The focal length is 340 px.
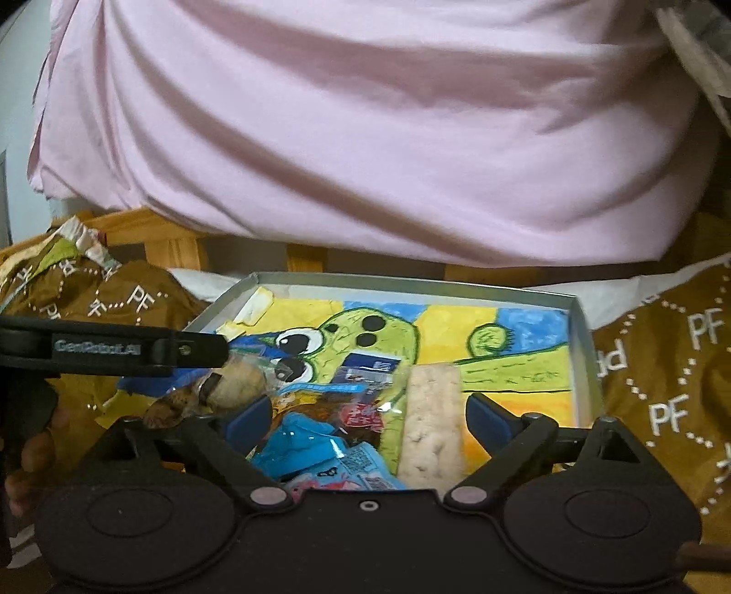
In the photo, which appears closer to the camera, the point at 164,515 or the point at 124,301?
the point at 164,515

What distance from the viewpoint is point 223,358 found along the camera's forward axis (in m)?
0.166

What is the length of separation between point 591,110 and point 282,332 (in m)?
0.423

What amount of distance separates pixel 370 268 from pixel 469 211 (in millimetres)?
128

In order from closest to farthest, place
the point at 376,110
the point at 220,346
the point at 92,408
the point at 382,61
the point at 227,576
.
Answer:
the point at 227,576, the point at 220,346, the point at 92,408, the point at 382,61, the point at 376,110

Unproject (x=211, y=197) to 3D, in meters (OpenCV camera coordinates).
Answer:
(-0.190, -0.143, 0.363)

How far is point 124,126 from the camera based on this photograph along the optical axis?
394mm

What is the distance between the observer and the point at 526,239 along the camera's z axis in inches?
11.77

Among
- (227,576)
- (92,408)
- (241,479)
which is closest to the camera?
(227,576)

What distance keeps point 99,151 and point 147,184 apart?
7.87 inches

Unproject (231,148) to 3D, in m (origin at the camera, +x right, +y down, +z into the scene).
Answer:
(-0.158, -0.191, 0.334)

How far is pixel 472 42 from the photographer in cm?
26.2

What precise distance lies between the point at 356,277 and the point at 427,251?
0.075 m

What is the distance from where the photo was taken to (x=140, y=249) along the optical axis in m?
0.455

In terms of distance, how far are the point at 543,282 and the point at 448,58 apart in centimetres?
25.7

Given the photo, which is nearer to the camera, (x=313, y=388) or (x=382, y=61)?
(x=313, y=388)

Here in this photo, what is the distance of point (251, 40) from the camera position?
307 millimetres

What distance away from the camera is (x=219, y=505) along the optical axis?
0.050 metres

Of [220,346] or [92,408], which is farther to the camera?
[92,408]

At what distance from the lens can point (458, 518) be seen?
0.051 meters

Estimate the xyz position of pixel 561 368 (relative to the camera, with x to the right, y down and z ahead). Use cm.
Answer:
(14.8, 4.1, 23.2)

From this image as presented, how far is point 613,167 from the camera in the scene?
0.888 ft

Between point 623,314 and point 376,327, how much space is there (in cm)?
22.1
